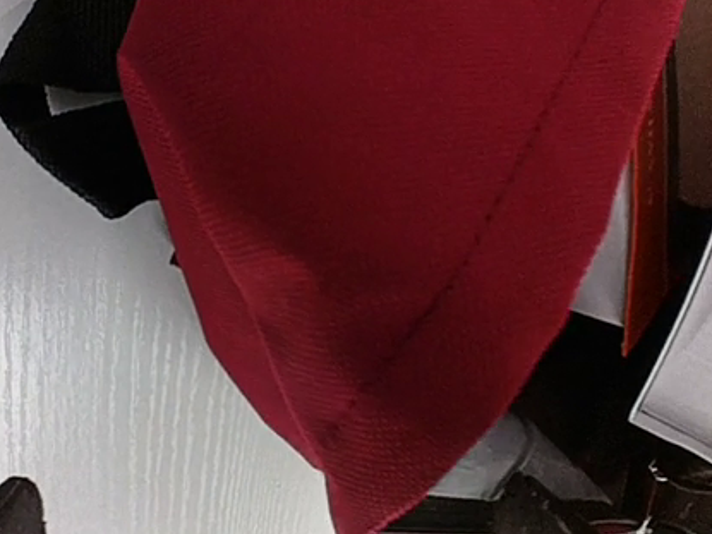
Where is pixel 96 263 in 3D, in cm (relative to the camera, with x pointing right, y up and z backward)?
(-6.1, 0.0, -12.9)

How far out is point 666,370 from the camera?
0.18 m

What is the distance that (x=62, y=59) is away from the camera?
0.10 meters

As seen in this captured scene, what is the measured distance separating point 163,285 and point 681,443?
7.38 inches

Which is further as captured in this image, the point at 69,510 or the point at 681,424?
the point at 681,424

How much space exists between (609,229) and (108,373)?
7.04 inches

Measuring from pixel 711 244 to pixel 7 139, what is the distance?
19.0 centimetres

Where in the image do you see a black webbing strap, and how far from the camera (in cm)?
[69, 86], 10.6 cm

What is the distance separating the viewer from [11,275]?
11.5 centimetres

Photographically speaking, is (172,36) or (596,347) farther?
(596,347)

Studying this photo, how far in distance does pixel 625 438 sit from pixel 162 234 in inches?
9.39

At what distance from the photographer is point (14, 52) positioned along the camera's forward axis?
0.10m

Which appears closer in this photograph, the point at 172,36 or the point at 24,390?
the point at 172,36

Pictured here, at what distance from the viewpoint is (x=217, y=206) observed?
0.324ft

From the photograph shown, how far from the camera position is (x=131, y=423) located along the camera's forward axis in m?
0.15

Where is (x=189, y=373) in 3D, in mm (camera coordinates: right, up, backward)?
(-47, -31, -160)

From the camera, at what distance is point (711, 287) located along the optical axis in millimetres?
162

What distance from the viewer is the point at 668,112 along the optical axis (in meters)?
0.20
